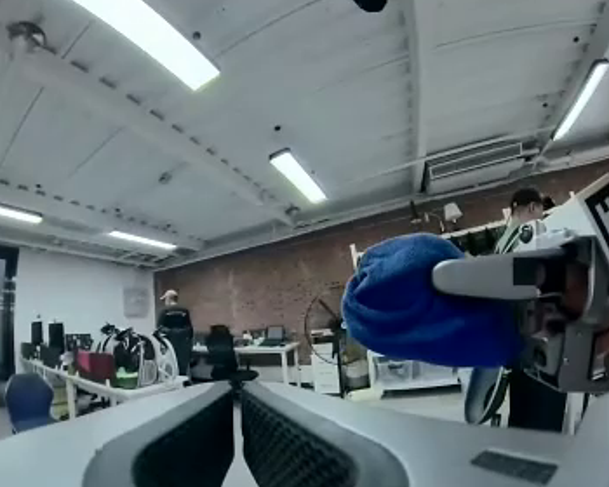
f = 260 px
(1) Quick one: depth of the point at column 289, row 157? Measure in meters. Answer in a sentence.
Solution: The point at column 289, row 157 appears at a camera distance of 2.21 m.
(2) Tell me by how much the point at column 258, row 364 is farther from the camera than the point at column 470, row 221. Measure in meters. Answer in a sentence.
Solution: The depth gap between the point at column 470, row 221 and the farther point at column 258, row 364 is 0.55 m.
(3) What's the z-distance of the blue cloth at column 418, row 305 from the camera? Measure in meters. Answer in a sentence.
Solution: The distance from the camera to the blue cloth at column 418, row 305 is 0.19 m.
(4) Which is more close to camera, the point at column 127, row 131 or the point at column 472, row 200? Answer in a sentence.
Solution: Checking the point at column 127, row 131 against the point at column 472, row 200, the one with less depth is the point at column 127, row 131.
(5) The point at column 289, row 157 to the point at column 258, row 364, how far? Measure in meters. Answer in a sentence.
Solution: A straight line from the point at column 289, row 157 to the point at column 258, row 364 would be 3.42 m long.
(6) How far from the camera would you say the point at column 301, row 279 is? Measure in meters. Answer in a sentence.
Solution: The point at column 301, row 279 appears at a camera distance of 4.24 m.
